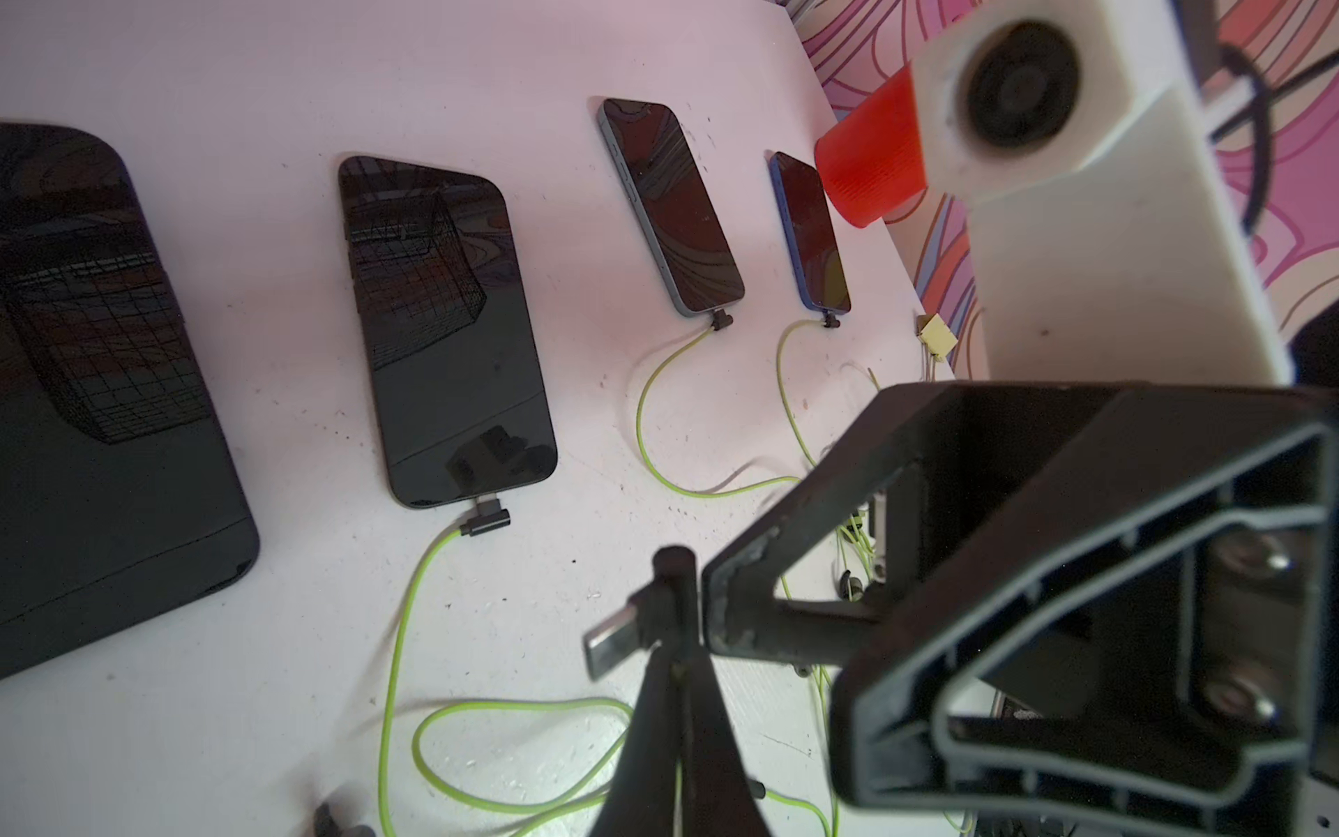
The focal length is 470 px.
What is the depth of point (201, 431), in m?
0.15
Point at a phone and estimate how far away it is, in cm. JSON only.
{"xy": [639, 126], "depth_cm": 32.6}
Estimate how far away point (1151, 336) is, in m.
0.10
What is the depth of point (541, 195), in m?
0.27
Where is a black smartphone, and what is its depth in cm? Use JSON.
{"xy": [453, 358], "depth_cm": 21.0}
